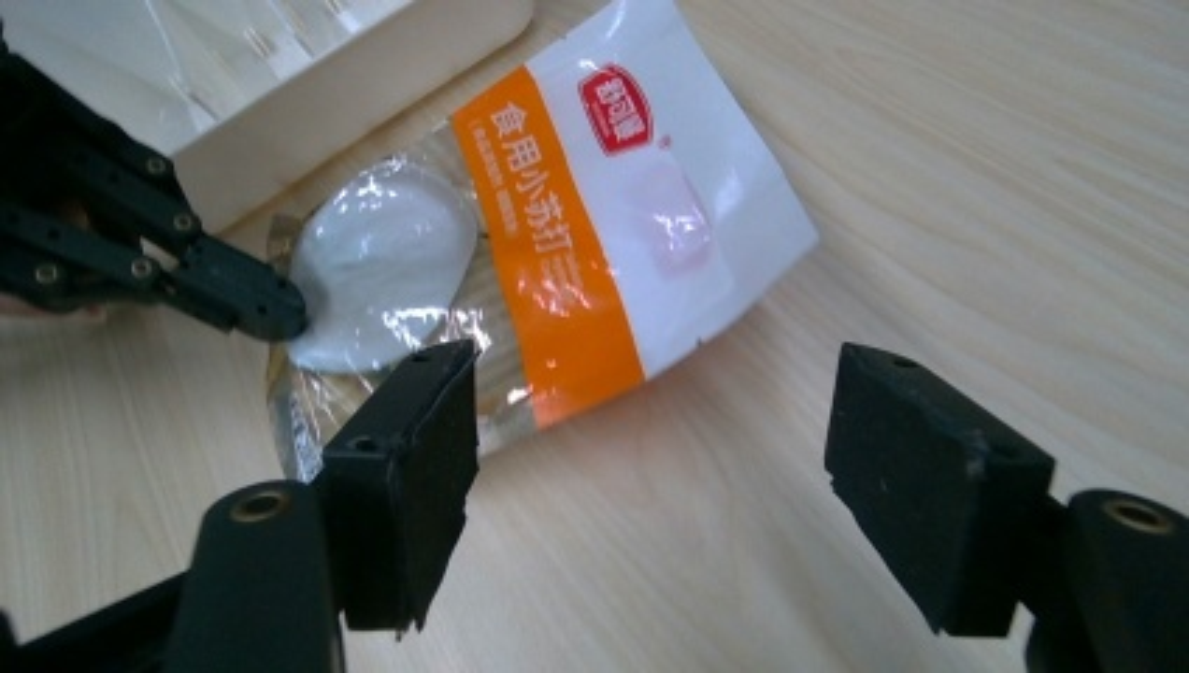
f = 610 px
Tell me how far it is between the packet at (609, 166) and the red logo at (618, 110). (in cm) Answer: 2.5
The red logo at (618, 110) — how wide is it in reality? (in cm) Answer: 2.1
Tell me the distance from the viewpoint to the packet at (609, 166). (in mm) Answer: 213
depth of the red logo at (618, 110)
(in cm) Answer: 22.2
